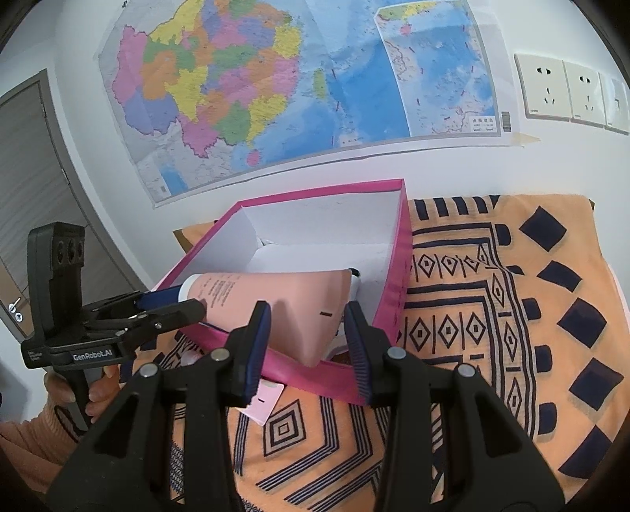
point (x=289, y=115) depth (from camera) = 336mm.
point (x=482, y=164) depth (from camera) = 251mm.
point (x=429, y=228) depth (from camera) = 308mm.
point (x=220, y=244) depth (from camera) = 392mm.
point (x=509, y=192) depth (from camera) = 249mm.
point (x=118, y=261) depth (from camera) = 1134mm.
